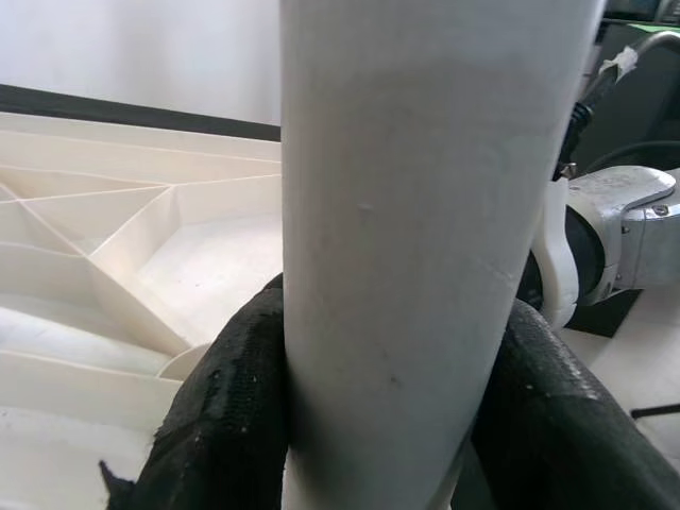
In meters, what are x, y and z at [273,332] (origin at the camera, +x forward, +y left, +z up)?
(0.071, 0.011, -0.013)

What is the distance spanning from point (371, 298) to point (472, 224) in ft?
0.051

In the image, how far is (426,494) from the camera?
72 mm

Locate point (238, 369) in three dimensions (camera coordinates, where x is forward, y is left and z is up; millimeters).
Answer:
(63, 15, -17)

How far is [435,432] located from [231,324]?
37 millimetres

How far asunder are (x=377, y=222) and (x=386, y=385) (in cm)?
2.3

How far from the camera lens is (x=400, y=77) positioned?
51mm

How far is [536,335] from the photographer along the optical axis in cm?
6.6

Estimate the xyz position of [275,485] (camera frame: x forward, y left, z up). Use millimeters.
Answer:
(65, 10, -35)

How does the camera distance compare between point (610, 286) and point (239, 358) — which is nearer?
point (239, 358)

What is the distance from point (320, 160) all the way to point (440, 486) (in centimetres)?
5.7

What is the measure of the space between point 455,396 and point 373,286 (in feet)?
0.072

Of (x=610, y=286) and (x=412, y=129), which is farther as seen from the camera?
(x=610, y=286)

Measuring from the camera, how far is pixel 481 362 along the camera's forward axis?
6.2 cm

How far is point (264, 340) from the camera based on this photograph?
0.069 m

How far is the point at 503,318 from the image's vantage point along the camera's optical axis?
0.060m

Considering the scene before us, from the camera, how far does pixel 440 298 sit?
5.5 cm

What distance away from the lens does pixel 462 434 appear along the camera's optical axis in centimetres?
6.9

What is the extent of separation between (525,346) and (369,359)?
25 mm

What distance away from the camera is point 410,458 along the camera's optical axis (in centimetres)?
6.6

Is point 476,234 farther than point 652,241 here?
No
